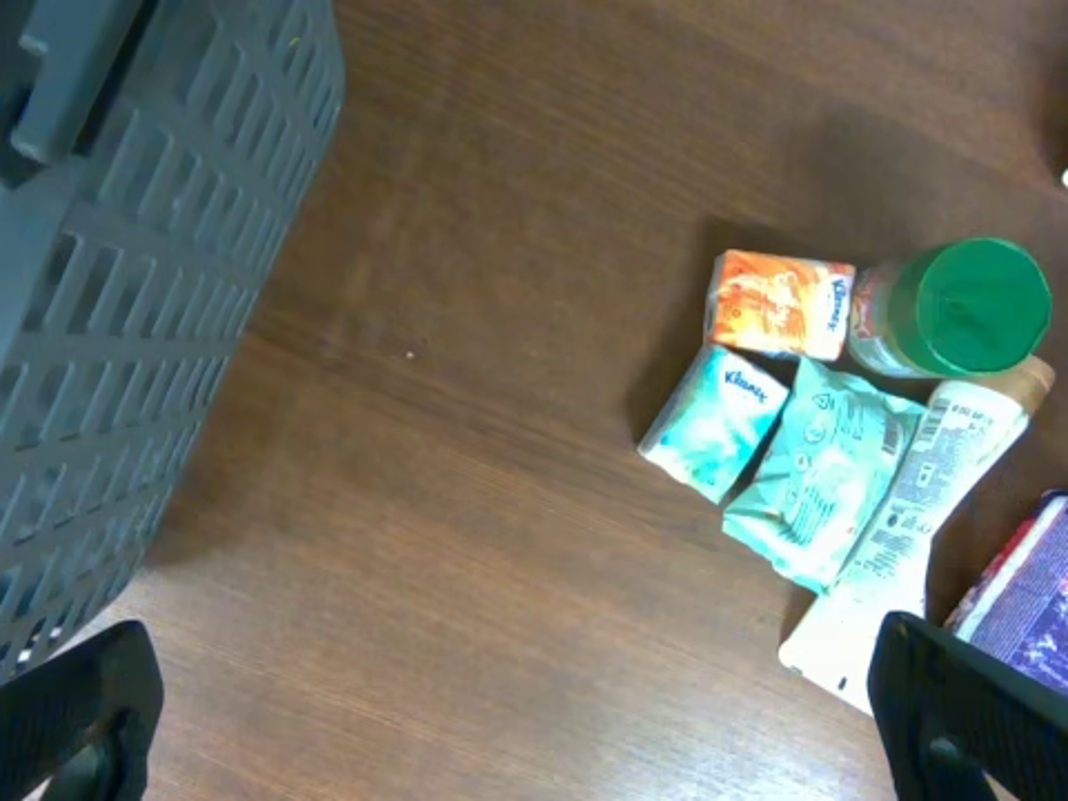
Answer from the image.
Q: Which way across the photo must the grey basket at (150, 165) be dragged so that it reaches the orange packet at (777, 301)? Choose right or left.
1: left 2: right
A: 2
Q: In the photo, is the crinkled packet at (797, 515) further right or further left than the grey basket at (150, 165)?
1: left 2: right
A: 2
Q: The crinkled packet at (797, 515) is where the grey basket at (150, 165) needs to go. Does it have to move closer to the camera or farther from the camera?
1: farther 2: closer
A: 1
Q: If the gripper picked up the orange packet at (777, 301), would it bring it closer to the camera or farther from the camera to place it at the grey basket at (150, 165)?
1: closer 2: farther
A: 1
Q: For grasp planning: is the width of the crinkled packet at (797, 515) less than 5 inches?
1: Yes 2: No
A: 1
